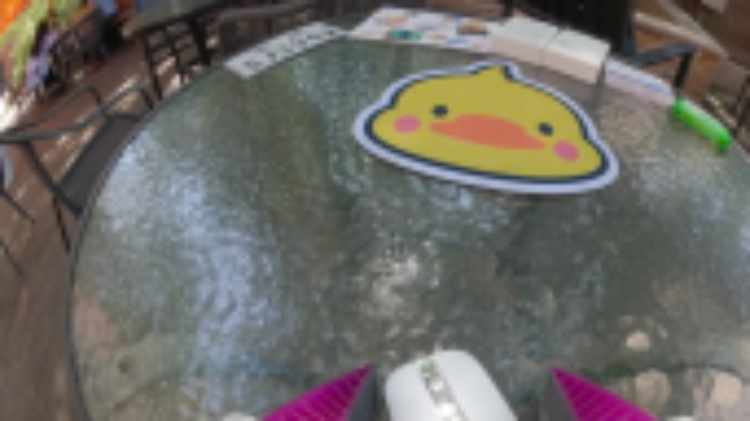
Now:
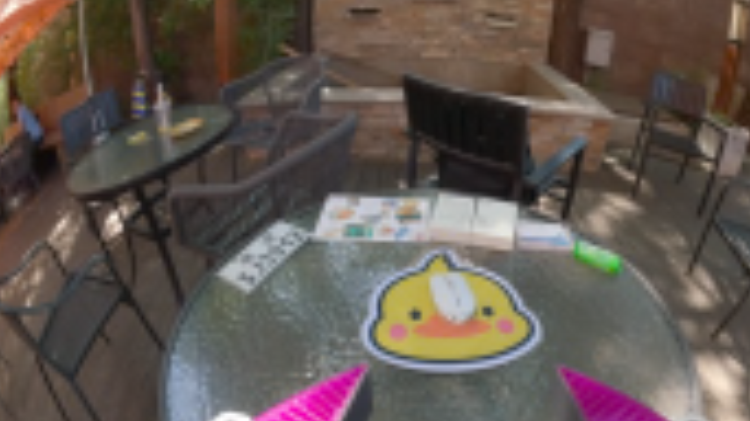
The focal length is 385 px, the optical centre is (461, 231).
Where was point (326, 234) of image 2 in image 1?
[365, 34]
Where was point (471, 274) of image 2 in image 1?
[533, 89]
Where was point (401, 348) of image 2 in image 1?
[404, 143]
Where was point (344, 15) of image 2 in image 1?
out of view
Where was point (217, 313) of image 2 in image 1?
[203, 96]
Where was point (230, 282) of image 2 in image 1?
[231, 69]
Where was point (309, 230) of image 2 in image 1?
[346, 29]
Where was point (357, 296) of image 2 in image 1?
[373, 84]
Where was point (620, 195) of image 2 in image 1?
hidden
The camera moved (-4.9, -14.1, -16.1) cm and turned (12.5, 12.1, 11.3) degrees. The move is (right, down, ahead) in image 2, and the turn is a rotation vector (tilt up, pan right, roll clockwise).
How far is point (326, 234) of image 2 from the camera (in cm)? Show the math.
In image 1: (365, 34)
Lens distortion: too large to triangulate
Depth ≈ 65.9 cm
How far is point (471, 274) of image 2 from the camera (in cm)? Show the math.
In image 1: (533, 89)
Lens distortion: too large to triangulate
Depth ≈ 61.3 cm
